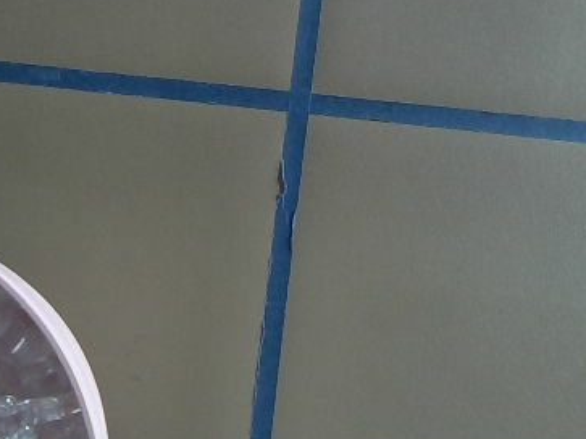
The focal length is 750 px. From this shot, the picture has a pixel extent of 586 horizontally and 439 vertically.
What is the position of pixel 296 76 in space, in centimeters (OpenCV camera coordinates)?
(0.2, -6.9, 35.8)

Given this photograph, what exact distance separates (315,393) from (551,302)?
119mm

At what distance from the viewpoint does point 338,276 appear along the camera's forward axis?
359 mm

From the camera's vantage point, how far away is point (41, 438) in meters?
0.304

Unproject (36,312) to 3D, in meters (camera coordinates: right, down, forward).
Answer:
(-0.091, 0.033, 0.263)

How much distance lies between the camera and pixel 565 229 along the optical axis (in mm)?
359

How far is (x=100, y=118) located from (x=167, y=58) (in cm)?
4.3

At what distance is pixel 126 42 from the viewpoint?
35.8 cm

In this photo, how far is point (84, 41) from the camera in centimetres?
35.8

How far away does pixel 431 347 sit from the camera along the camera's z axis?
1.179 ft

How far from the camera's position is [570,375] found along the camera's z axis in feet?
1.179

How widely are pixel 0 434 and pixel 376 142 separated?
0.689ft

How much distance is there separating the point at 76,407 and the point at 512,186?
0.721 feet

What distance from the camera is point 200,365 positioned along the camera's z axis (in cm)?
35.9

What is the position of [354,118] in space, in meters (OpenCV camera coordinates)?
(0.029, -0.049, 0.358)

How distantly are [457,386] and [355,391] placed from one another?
4.8 centimetres

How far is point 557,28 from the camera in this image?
0.357 meters

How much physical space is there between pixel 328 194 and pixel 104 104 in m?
0.117
